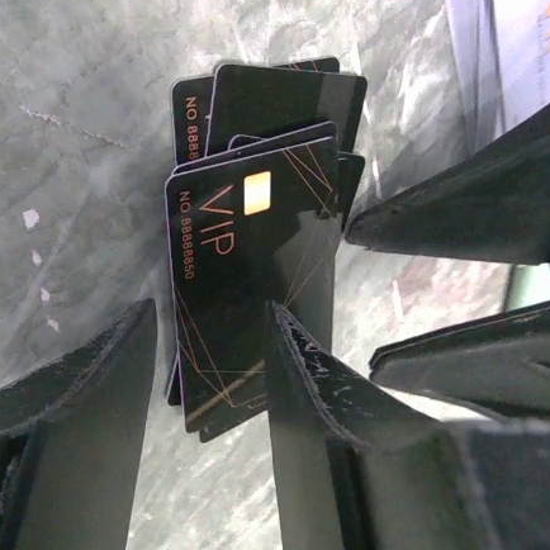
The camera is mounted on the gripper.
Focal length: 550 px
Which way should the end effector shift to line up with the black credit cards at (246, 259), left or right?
right
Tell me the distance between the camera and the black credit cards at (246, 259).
15.4 centimetres
